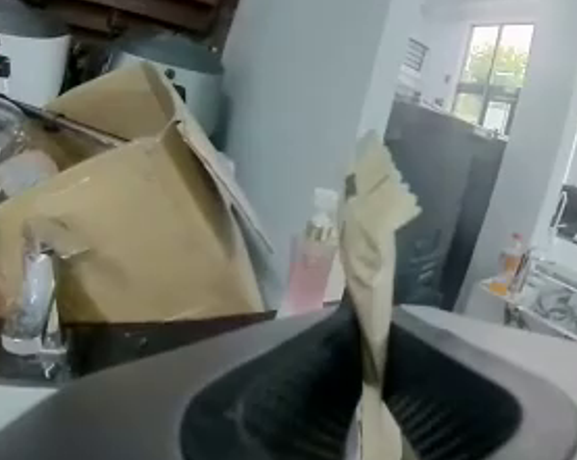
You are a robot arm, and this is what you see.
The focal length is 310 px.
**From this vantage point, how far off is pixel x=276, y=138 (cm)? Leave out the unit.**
125.3

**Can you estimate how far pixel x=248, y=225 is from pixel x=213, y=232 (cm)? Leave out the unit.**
5.4

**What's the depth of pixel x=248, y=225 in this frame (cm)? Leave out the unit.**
47.9

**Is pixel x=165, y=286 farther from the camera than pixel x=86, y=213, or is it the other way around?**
pixel x=165, y=286

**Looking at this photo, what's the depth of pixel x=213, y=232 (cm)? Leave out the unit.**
48.4

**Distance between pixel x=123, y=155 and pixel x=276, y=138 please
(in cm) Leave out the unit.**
94.4

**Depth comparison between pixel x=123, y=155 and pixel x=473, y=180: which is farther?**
pixel x=473, y=180

